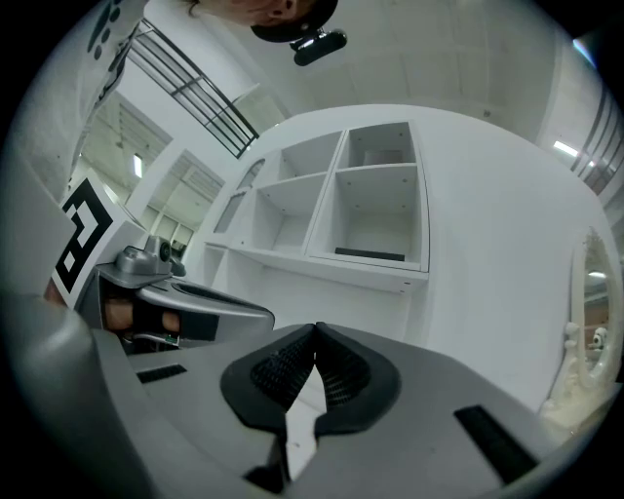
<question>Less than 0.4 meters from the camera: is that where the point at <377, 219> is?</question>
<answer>No</answer>
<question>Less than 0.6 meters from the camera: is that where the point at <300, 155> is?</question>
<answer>No</answer>
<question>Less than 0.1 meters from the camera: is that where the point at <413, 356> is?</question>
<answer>Yes</answer>
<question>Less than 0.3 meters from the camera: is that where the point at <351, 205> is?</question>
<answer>No</answer>
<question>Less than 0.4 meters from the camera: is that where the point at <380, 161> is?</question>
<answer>No</answer>
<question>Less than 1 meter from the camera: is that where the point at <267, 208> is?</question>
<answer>Yes</answer>
